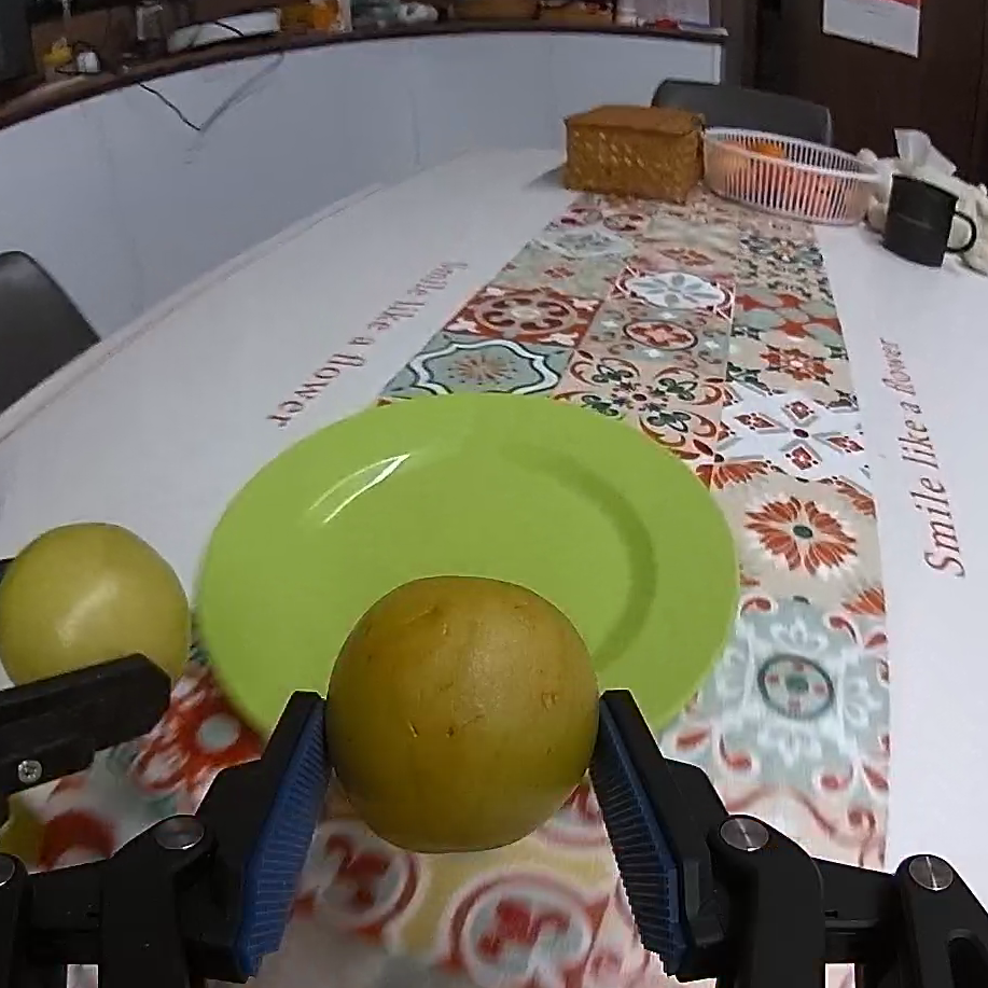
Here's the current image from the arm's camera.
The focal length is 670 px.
Prompt: Is the fruit @ (464, 692) more than 2 cm wide, edge to edge? Format: JSON
Response: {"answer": true}

Prompt: Estimate how far from the lens the patterned runner is. Use cm. Format: JSON
Response: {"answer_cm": 45.1}

Prompt: Which is the more faraway one, the green plate or the fruit @ (464, 692)? Format: JSON
Response: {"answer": "green plate"}

